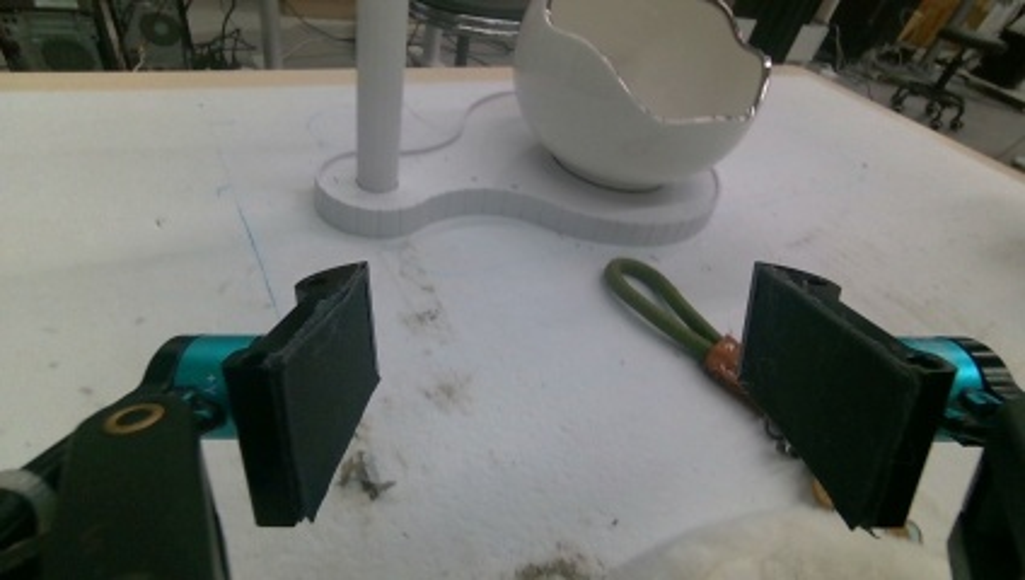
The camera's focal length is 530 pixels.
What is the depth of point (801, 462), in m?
0.200
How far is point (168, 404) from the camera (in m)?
0.063
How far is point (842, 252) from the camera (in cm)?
33.4
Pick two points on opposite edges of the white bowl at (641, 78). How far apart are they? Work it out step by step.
True size ≈ 13.0 cm
Edge pixels: (518, 95), (762, 95)
Size in the image = 762 − 518 = 244 px
